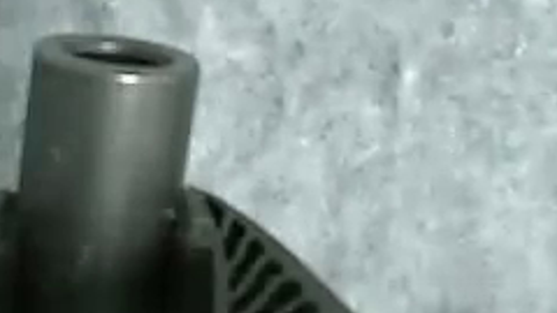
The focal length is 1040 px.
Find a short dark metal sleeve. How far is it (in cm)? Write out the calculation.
Location: (107, 126)
Endpoints: (16, 197), (172, 217)
Size in pixels = √((172 - 16)² + (217 - 197)²) = 157 px
Real size ≈ 1.7 cm
Depth = focal length × real size / size in pixels = 1040 × 1.7 / 157 = 11.3 cm
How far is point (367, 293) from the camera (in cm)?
15.6
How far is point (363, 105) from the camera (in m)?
0.166
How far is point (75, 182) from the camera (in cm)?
10.7
